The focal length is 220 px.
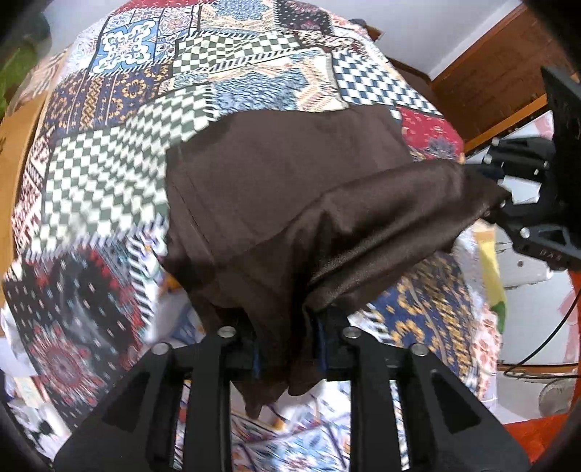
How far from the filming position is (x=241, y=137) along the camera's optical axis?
15.9 cm

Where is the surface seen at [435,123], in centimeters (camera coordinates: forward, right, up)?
(27.9, 24.0, 18.4)

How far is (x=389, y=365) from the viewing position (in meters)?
0.060

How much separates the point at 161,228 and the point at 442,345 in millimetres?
283

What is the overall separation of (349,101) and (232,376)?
292mm

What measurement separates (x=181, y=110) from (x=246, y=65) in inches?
5.36

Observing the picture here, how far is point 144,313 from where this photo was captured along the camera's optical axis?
0.486ft

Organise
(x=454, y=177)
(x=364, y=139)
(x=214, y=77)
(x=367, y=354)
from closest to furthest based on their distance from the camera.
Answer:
(x=367, y=354), (x=454, y=177), (x=364, y=139), (x=214, y=77)

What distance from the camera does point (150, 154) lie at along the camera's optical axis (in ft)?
0.636

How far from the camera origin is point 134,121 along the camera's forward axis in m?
0.214

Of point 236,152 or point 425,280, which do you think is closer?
point 236,152

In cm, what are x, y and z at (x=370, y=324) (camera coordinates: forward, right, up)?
(15.8, 6.3, -7.1)

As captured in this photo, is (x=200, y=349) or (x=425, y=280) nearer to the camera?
(x=200, y=349)

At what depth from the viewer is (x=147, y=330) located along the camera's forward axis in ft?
0.430

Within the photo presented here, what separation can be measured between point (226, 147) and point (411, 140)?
0.253m

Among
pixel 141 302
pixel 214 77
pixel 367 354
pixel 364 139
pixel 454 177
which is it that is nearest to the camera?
pixel 367 354

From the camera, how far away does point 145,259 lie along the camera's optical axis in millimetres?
154

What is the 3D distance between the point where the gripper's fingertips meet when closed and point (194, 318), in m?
0.082

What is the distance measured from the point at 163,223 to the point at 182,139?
86 millimetres

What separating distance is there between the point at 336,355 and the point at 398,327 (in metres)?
0.129

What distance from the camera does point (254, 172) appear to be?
15.6 cm

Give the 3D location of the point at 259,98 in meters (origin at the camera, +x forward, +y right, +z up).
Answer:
(0.202, -0.033, 0.143)

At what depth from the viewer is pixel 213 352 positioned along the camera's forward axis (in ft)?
0.211

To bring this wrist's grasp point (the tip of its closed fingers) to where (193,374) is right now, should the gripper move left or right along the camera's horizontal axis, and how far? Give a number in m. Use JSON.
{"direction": "left", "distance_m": 0.030}

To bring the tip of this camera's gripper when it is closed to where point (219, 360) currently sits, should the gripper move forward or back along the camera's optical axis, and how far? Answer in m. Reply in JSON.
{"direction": "back", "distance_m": 0.069}

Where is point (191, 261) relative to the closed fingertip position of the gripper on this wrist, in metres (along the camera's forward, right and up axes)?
(0.007, -0.065, 0.017)

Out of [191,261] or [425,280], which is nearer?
[191,261]
